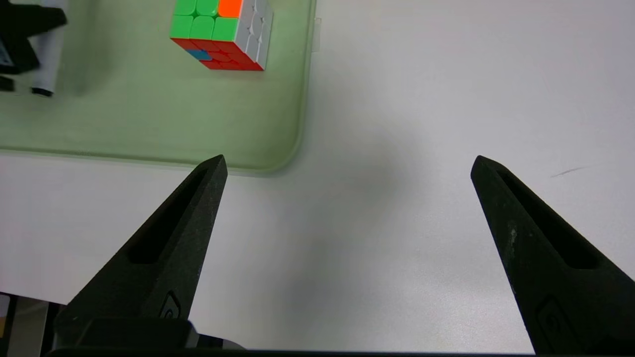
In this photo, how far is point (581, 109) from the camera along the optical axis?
0.230 meters

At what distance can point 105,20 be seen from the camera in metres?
0.325

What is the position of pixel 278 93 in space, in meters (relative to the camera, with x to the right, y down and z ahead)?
(-0.036, -0.076, 0.278)

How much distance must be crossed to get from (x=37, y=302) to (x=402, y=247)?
467 mm

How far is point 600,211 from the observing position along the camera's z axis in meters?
0.221

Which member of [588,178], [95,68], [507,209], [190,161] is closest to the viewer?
[507,209]

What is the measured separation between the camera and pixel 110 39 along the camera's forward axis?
322 mm

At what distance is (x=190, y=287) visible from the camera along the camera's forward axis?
8.9cm

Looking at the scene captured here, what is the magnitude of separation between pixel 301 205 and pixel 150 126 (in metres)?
0.167

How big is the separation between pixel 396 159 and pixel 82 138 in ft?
1.003

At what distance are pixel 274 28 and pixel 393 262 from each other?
0.223m

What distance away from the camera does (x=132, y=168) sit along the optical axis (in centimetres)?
30.4

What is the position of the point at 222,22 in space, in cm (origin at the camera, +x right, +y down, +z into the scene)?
(-7.1, -11.5, 23.2)

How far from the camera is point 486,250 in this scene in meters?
0.234

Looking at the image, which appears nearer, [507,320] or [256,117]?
[507,320]

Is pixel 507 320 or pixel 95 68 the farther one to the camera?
pixel 95 68

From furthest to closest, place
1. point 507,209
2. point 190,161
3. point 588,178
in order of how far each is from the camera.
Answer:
1. point 190,161
2. point 588,178
3. point 507,209

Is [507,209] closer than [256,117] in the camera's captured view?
Yes

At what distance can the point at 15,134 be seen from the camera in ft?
1.106

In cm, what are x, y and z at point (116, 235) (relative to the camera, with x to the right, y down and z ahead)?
(-19.2, 5.2, 30.2)

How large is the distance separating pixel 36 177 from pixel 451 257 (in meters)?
0.404

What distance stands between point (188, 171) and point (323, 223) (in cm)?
13.3

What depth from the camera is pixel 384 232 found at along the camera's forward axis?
0.251m
